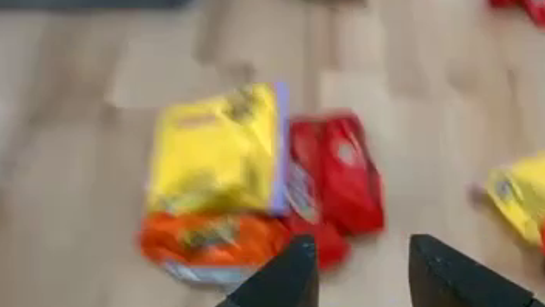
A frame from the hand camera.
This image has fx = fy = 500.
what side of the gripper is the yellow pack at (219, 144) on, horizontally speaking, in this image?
left
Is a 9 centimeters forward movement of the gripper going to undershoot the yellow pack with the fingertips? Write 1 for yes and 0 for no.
1
